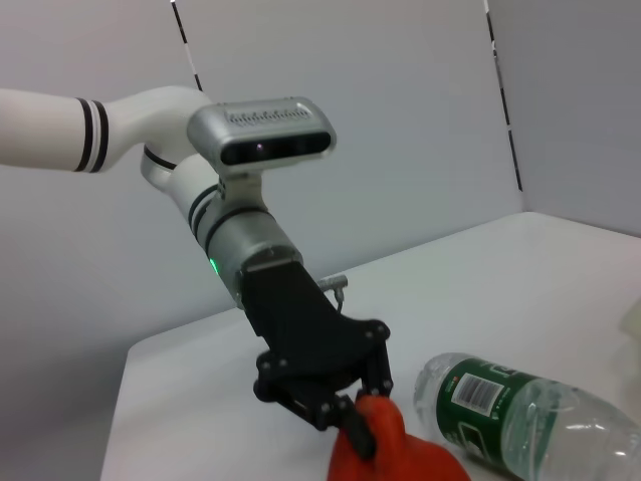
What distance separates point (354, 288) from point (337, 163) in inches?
7.21

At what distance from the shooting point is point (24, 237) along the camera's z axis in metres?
0.778

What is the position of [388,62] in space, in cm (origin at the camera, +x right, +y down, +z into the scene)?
(9.1, -23.9, 82.1)

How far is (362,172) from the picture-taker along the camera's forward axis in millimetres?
849

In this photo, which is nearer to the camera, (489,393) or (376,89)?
(489,393)

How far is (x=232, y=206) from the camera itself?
452mm

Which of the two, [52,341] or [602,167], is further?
[52,341]

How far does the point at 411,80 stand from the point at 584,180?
0.850ft

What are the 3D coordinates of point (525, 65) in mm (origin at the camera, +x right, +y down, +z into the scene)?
(264, -225, 786)

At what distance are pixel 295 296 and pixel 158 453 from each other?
8.83 inches

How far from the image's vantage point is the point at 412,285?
2.382ft

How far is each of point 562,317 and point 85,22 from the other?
25.06 inches

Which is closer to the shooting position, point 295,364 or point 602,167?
point 295,364

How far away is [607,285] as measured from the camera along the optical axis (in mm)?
591

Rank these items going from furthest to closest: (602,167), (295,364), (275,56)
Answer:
(275,56) > (602,167) > (295,364)

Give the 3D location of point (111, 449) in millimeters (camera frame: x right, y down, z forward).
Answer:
(-185, 185, 546)

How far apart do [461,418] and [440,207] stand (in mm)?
535

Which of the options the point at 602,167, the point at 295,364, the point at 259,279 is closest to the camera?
the point at 295,364

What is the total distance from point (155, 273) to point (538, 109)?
54.7cm

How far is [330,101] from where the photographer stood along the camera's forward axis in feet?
2.691

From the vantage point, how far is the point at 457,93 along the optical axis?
0.845 m

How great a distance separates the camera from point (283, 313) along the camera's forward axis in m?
0.376

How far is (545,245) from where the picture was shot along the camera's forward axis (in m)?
0.739
